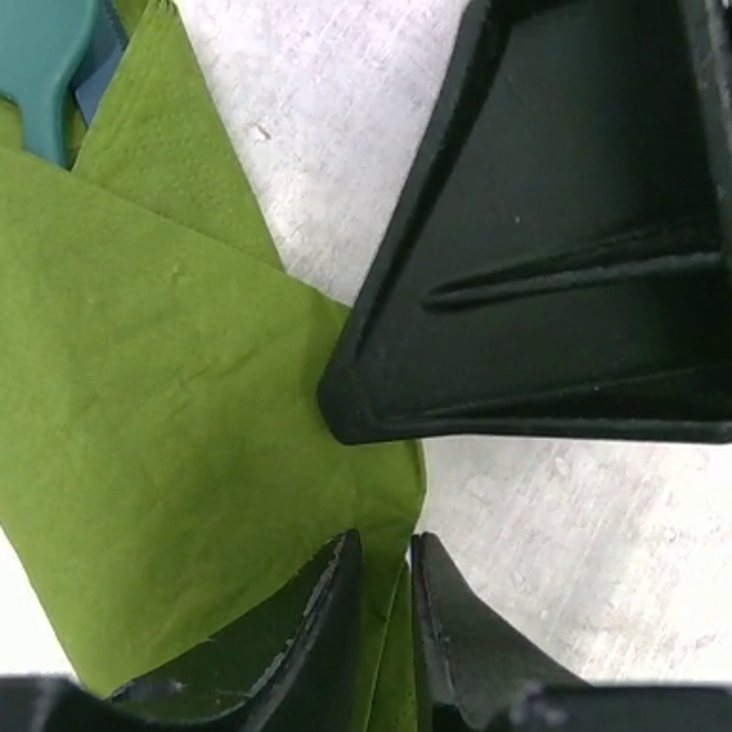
Question: Rotating the image by a full turn, which half holds the green napkin located at (120, 353), right or left?
A. left
B. right
Answer: A

Question: Nudging the green napkin located at (120, 353) so it sits further from the image's vertical centre line means moving it which way, right or left?
A. right
B. left
Answer: B

Question: If this image were spun half a turn, would the gripper appear right of the teal spoon located at (27, 40)?
A. yes
B. no
Answer: B

